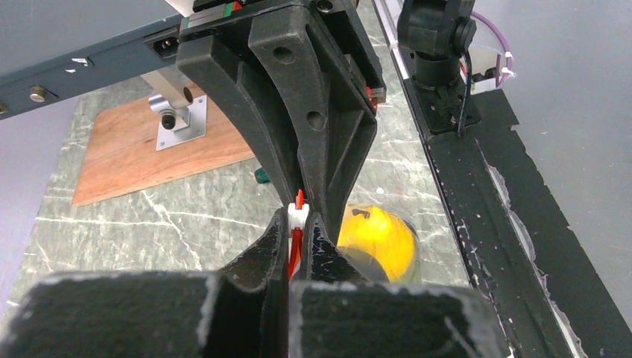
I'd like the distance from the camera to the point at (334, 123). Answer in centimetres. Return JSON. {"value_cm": 16.8}
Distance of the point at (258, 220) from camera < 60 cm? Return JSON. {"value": true}
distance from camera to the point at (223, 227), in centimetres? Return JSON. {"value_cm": 48.3}
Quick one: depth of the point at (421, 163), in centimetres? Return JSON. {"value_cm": 44.5}
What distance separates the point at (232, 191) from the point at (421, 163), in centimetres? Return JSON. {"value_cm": 28.7}
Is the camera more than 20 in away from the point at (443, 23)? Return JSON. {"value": false}
